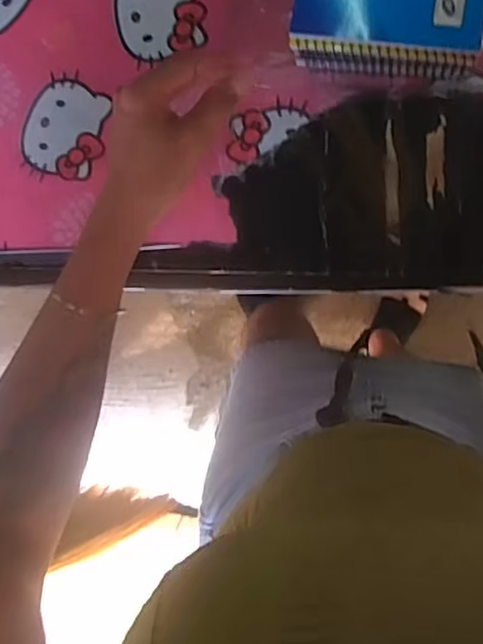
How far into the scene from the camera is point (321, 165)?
1.571 feet

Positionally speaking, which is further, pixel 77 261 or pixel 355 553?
pixel 77 261

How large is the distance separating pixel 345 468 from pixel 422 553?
0.13 metres

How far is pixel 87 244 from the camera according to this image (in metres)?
0.41

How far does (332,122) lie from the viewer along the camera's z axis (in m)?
0.47

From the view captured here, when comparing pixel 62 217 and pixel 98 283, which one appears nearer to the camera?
pixel 98 283

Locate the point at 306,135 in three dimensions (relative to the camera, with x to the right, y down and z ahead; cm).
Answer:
(5.2, -14.9, 47.7)

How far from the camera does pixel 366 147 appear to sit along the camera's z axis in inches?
18.48

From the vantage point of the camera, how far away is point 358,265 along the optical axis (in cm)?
48.8

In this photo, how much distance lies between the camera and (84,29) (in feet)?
1.62

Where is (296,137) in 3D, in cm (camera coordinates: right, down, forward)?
(4.4, -14.7, 47.9)

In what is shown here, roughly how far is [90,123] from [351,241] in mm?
238

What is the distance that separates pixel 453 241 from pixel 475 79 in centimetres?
12.4

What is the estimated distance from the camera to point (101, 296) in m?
0.41

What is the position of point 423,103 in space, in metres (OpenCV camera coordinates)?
(0.141, -0.168, 0.455)

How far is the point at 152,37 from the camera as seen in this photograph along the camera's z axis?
0.49m

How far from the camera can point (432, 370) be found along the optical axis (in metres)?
0.70

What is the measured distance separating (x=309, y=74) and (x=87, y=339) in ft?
0.86

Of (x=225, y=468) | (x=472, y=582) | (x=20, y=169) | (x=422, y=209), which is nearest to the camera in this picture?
(x=472, y=582)

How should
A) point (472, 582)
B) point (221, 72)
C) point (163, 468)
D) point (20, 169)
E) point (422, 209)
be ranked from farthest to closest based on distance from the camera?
point (163, 468)
point (20, 169)
point (422, 209)
point (221, 72)
point (472, 582)

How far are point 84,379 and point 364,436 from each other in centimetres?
18.9

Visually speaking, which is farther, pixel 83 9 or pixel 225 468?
pixel 225 468

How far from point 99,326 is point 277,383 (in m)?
0.29
